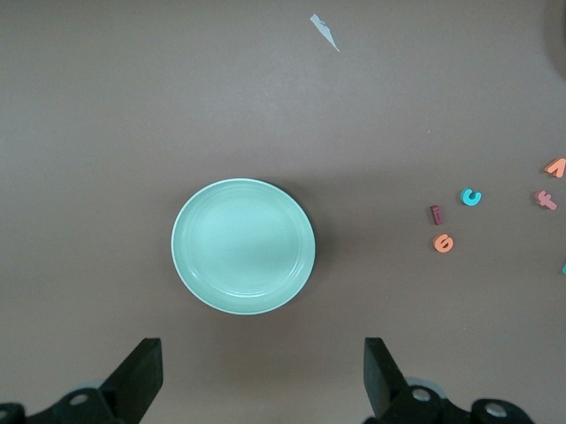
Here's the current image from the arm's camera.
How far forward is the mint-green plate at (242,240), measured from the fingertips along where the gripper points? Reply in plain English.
Estimated 32.5 cm.
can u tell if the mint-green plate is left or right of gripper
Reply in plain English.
Hmm, left.
